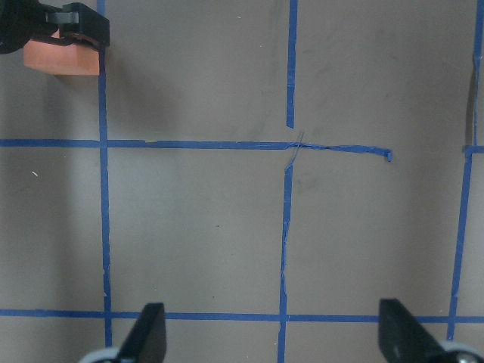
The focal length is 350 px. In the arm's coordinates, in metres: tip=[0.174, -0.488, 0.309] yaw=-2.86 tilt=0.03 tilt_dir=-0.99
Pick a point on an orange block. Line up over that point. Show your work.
Orange block: pixel (74, 60)
Where the gripper would land: (255, 209)
Error right in the image ≈ -0.203 m
Error up in the image ≈ 0.185 m
Image right, in the arm's axes = (cos(yaw), sin(yaw)) = (cos(-2.86), sin(-2.86)) = (-0.961, -0.278)
Image up, in the arm's axes = (-sin(yaw), cos(yaw)) = (0.278, -0.961)
Move = error right · image right + error up · image up = -0.203 · (-0.961, -0.278) + 0.185 · (0.278, -0.961) = (0.247, -0.121) m
Target = tip + move = (0.174, -0.488) + (0.247, -0.121) = (0.421, -0.609) m
Distance to move = √(0.247² + (-0.121)²) = 0.275 m
Lined up before the move (within 0.02 m)? 0.275 ≥ 0.02, so no
